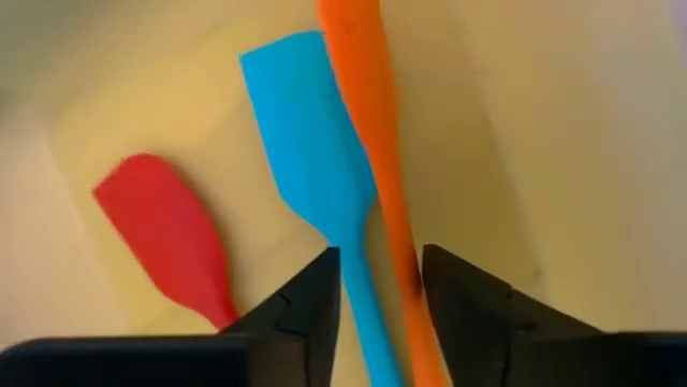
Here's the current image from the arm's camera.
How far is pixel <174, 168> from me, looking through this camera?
13.7cm
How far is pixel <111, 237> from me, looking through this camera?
14.9cm
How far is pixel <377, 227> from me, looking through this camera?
11.7cm
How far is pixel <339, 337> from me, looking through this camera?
12.8cm
